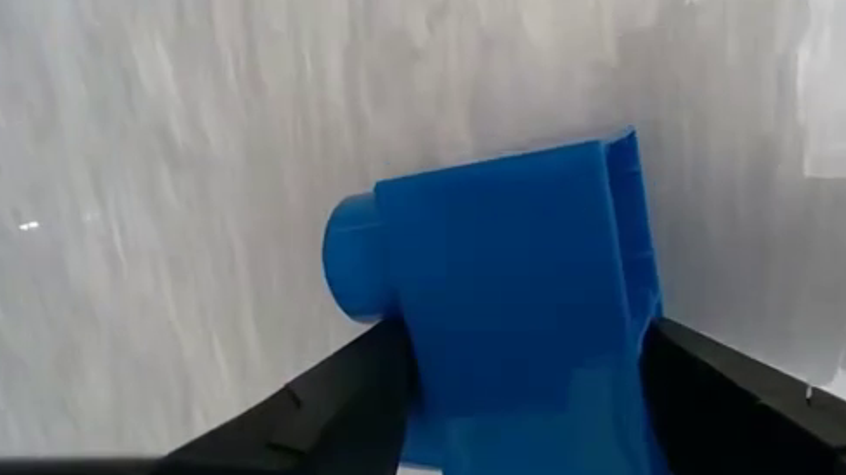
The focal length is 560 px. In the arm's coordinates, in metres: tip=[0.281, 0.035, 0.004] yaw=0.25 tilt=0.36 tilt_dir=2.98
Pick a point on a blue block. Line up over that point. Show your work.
Blue block: pixel (515, 318)
Spot straight below the gripper: (524, 350)
Error right in the picture ≈ 0.004 m
Error up in the picture ≈ 0.015 m
Picture right, in the arm's axes = (cos(yaw), sin(yaw)) = (cos(0.25), sin(0.25)) = (0.969, 0.247)
Picture up, in the arm's axes = (-sin(yaw), cos(yaw)) = (-0.247, 0.969)
Move = error right × picture right + error up × picture up = 0.004 × (0.969, 0.247) + 0.015 × (-0.247, 0.969) = (0.000, 0.016) m
Target = tip + move = (0.281, 0.035) + (0.000, 0.016) = (0.281, 0.051) m
Distance to move = √(0.000² + 0.016²) = 0.016 m
Lined up before moving (within 0.02 m)? 0.016 < 0.02, so yes
